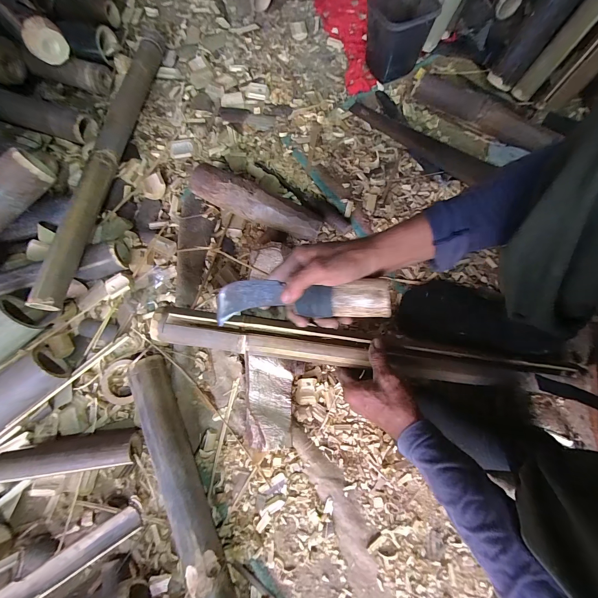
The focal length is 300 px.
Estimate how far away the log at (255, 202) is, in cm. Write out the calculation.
Edge pixels: (189, 174), (320, 232)
True size parallel to the image plane ≈ 26.8 cm
Apparent size = sqrt((320 - 189)^2 + (232 - 174)^2) = 143 px
Distance = focal length * true size / apparent size = 300 * 26.8 / 143 = 56.2 cm
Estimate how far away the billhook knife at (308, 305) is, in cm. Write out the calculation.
Edge pixels: (217, 305), (391, 296)
True size parallel to the image plane ≈ 21.9 cm
Apparent size = sqrt((391 - 217)^2 + (305 - 296)^2) = 174 px
Distance = focal length * true size / apparent size = 300 * 21.9 / 174 = 37.8 cm
